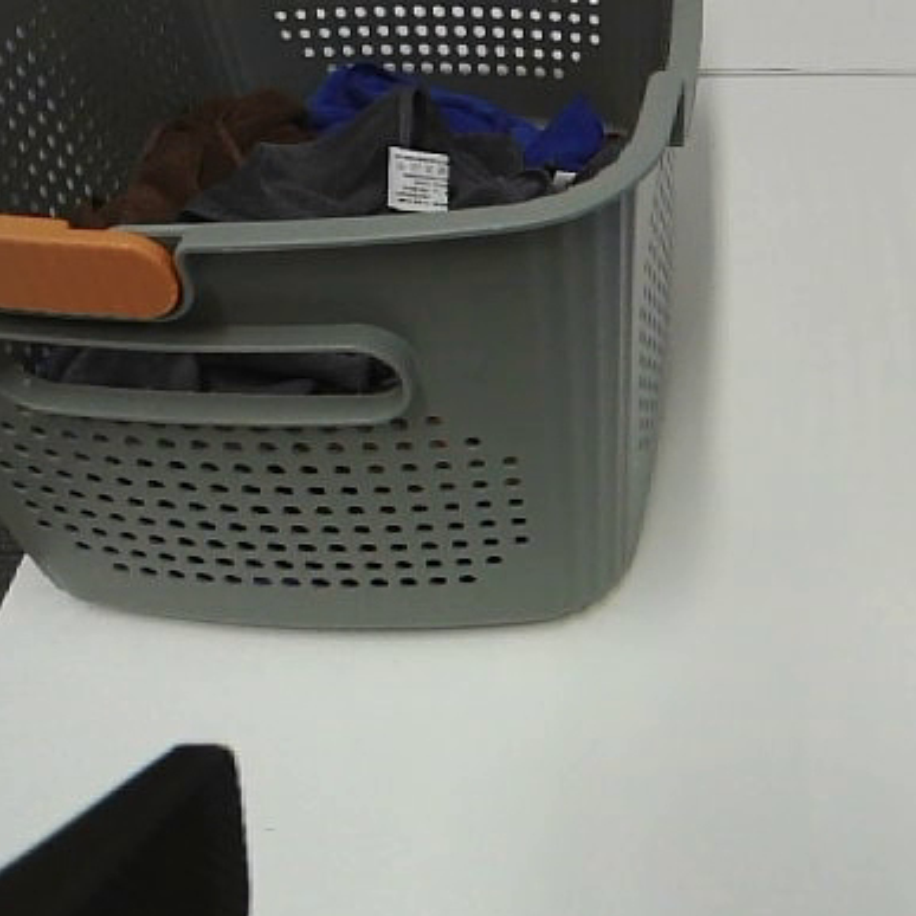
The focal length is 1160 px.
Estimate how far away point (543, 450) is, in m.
0.355
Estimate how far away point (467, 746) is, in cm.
40.5
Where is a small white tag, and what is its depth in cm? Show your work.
Position in the image: (417, 176)
Endpoints: (389, 179), (448, 179)
Size in pixels = 448 − 389 = 59 px
Physical size ≈ 2.5 cm
Distance = focal length × physical size ÷ size in pixels = 1160 × 2.5 ÷ 59 = 49.2 cm
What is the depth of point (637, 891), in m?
0.371
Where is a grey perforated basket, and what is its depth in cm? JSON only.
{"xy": [474, 495], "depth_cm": 36.9}
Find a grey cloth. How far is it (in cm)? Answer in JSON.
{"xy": [332, 176], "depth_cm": 50.7}
